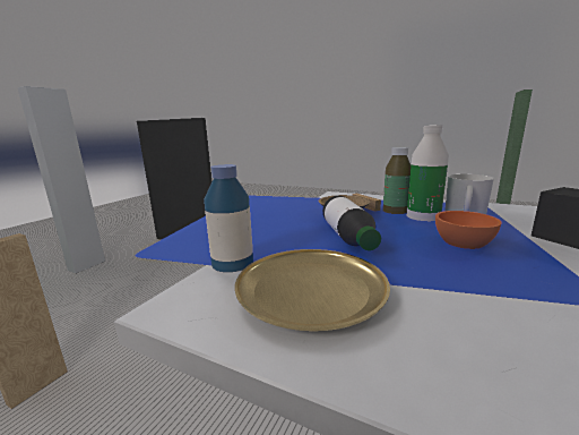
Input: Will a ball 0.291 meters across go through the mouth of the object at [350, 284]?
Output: No.
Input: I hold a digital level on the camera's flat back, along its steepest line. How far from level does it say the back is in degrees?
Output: 73
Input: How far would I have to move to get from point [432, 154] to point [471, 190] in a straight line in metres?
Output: 0.089
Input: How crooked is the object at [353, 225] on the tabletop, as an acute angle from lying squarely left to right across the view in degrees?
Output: 82
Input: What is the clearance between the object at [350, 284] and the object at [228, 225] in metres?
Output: 0.016
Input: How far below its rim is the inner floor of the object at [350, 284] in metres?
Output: 0.011
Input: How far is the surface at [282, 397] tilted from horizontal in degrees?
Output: 90
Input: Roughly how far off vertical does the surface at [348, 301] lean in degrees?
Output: 90
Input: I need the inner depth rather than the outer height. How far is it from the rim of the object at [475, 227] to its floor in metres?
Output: 0.033
